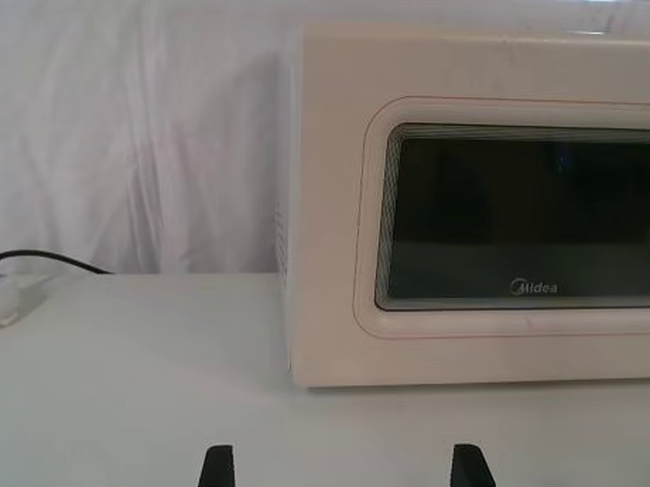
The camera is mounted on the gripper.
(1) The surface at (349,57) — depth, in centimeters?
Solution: 31 centimeters.
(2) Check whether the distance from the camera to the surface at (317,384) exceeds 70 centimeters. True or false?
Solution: False.
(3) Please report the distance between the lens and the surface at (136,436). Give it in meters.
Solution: 0.35 meters.
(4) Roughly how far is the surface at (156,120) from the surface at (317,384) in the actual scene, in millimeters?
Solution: 384 millimeters.
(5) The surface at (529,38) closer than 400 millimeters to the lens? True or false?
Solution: True.
